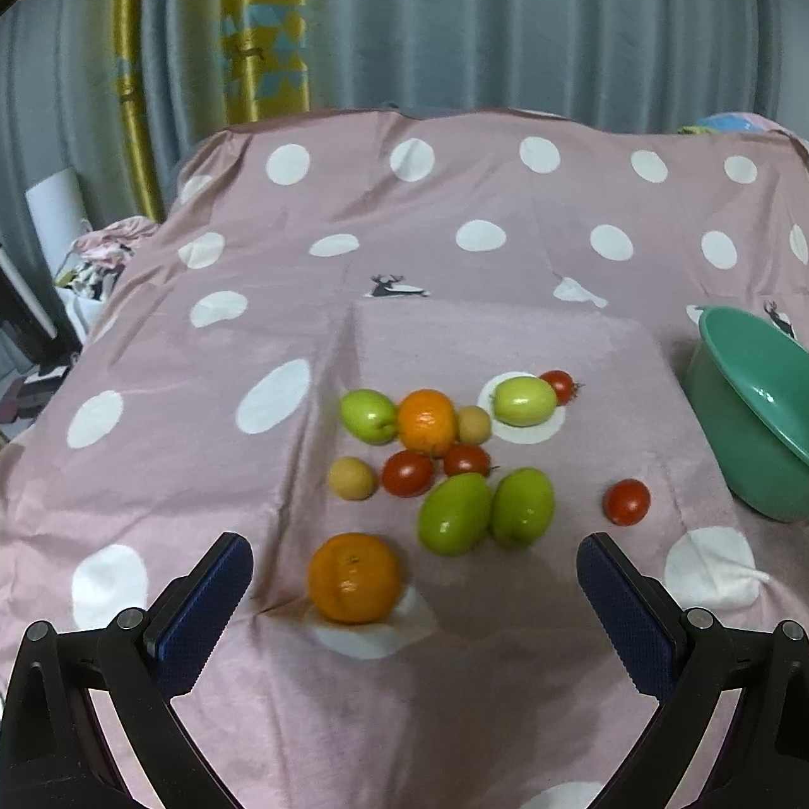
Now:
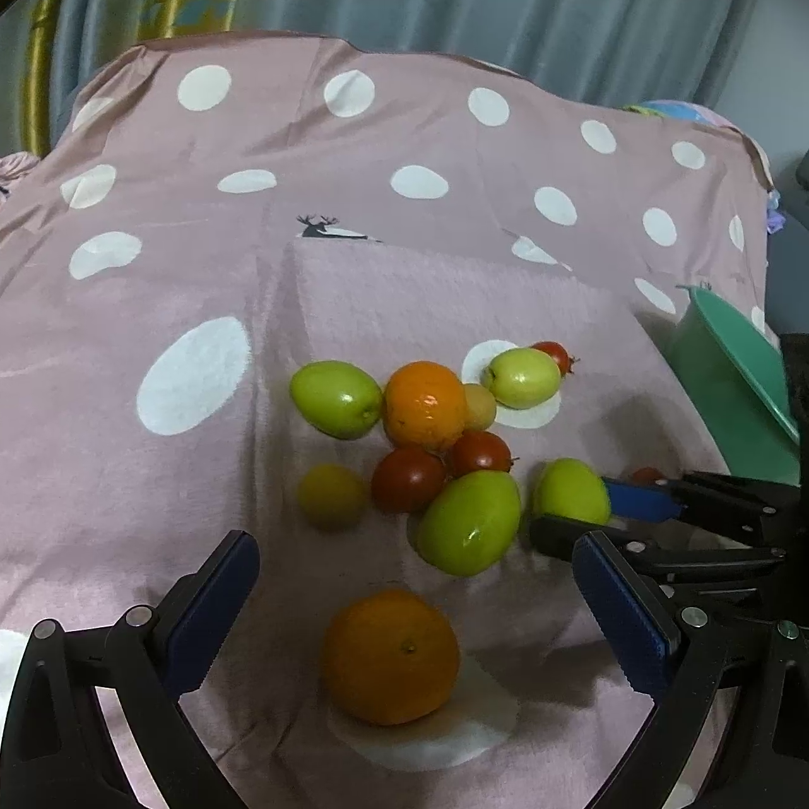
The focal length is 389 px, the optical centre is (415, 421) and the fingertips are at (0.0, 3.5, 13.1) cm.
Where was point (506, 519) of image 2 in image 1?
[473, 512]
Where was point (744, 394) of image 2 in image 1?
[744, 409]
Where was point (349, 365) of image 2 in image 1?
[377, 393]
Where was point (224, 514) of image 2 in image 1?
[276, 481]
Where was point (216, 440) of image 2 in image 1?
[279, 438]
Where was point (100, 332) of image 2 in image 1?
[212, 367]
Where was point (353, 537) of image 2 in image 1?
[363, 506]
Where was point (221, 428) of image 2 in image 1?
[283, 430]
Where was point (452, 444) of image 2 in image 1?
[443, 451]
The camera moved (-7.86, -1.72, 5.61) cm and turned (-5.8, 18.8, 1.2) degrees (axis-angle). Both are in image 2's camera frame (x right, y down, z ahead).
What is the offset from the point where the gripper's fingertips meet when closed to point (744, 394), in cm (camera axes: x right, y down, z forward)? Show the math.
In image 1: (744, 409)
Lens distortion: too large to triangulate
Depth by eye: about 18.3 cm
Right of the camera: about 21.2 cm
Down from the camera: about -1.8 cm
From the fingertips = (right, down, depth) - fingertips = (21.2, -1.8, 18.3) - (0.0, 3.5, 13.1) = (21.2, -5.3, 5.2) cm
Between the fingers? no
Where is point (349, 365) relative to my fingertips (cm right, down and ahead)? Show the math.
In image 1: (377, 393)
Lens distortion: small
Without the rotation = (377, 393) rotated by (5.8, -18.8, -1.2) degrees = (236, 350)
Shift in x = 236 - 349 = -113 px
Pixels from centre = 236 - 415 = -179 px
Depth = (focal length * move right - pixels from centre * move ahead) / shift = (389 * (-7.86) - (-179) * 5.61) / (-113) = (-3057.54 - (-1004.19)) / (-113) = -2053.35 / (-113) = 18.2 cm
Right of the camera = (x - centre x) * depth / focal length = (349 - 415) * 18.2 / 389 = -3.1 cm
Down from the camera = (y - centre y) * depth / focal length = (365 - 421) * 18.2 / 389 = -2.6 cm
From the fingertips = (right, down, depth) - fingertips = (-3.1, -2.6, 18.2) - (0.0, 3.5, 13.1) = (-3.1, -6.1, 5.1) cm
Between the fingers? no
